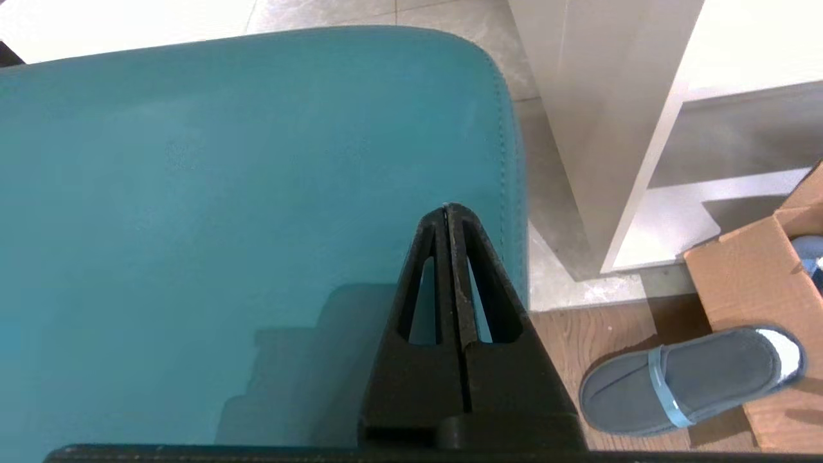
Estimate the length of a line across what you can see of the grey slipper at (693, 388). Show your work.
Actual size ≈ 10.2 cm
Endpoints: (683, 342), (701, 421)
Size in pixels = √((701 - 683)² + (421 - 342)²) = 81 px
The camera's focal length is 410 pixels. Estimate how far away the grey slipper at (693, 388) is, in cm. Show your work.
Depth = focal length · actual size / size in pixels = 410 · 10.2 / 81 = 51.6 cm
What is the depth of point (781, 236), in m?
0.547
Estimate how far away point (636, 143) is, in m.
0.542
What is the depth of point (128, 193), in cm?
20.0
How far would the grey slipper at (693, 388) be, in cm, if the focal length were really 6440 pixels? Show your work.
Depth = focal length · actual size / size in pixels = 6440 · 10.2 / 81 = 811.0 cm
